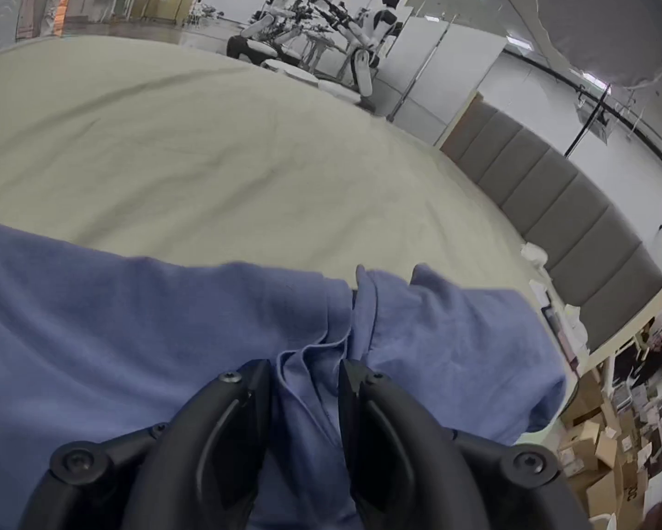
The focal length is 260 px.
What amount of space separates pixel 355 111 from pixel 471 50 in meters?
2.578

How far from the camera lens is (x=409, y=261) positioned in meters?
0.282

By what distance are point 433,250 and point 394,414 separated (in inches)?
11.81

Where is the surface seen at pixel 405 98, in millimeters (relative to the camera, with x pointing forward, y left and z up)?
(2886, -1026, 2144)

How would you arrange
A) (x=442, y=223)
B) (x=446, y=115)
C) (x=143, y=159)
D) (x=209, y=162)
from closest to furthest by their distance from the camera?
(x=143, y=159) → (x=209, y=162) → (x=442, y=223) → (x=446, y=115)

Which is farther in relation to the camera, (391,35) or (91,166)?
(391,35)

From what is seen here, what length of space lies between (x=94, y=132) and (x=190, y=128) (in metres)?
0.114

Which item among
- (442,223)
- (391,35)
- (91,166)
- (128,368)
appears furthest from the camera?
(391,35)

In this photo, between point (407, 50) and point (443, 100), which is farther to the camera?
point (407, 50)

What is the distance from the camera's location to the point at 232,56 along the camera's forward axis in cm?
253.8

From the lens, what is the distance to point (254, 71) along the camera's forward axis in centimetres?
62.5

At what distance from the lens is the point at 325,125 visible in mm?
491

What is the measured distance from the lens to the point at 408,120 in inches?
112.80

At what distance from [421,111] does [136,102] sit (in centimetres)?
321.7

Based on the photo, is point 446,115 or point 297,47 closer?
point 446,115

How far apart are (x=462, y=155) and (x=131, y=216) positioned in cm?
127.6

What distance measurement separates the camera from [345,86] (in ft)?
7.248

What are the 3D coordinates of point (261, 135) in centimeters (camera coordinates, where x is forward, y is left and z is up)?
(31.4, 9.2, 17.3)

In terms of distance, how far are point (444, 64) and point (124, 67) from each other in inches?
130.63

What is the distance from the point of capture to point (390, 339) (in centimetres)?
15.5

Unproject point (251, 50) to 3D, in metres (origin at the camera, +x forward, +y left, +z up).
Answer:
(2.492, 0.971, 2.758)

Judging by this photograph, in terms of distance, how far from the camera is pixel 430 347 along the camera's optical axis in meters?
0.161

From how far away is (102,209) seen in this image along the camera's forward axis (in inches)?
5.13
